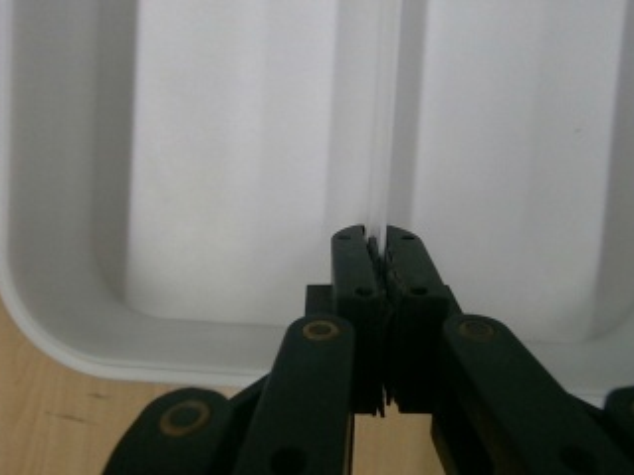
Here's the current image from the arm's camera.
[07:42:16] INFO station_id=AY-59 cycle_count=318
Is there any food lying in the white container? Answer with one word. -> No
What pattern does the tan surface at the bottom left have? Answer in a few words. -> A light wood grain
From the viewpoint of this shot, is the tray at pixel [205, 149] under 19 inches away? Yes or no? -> yes
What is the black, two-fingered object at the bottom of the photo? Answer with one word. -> Gripper
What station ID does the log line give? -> The station ID in the log line is AY-59.
